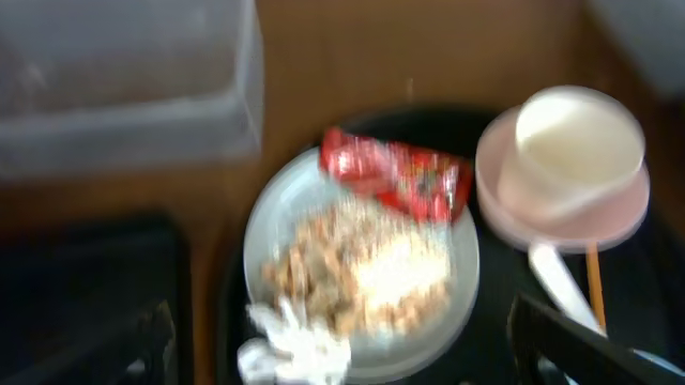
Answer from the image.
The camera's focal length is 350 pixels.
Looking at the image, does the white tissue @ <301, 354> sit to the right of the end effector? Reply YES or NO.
NO.
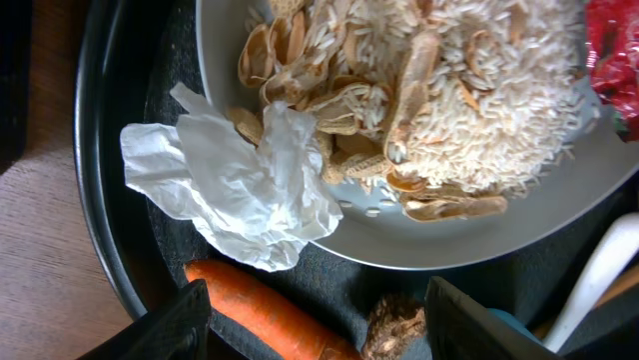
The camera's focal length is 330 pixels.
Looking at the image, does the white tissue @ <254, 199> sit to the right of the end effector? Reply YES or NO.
NO.
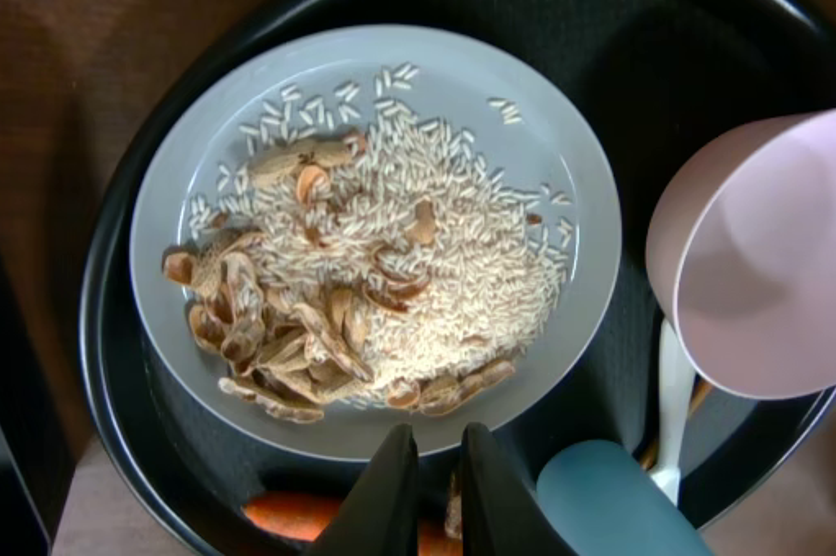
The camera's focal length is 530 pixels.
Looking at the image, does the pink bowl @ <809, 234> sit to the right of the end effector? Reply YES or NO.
YES.
